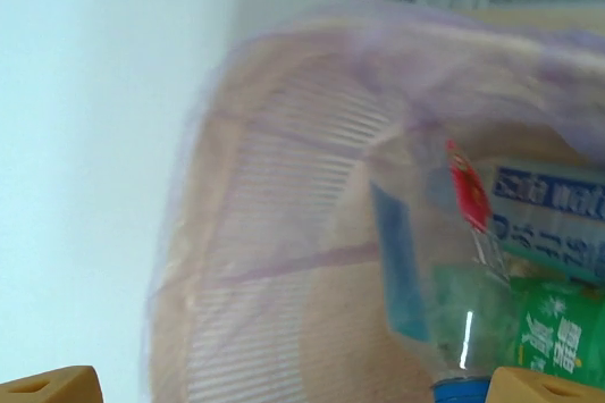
To avoid the blue-capped bottle at (430, 286), the gripper should sidestep left.
Measured against the blue-capped bottle at (430, 286), the green-labelled bottle at (565, 333) falls to the right in the image.
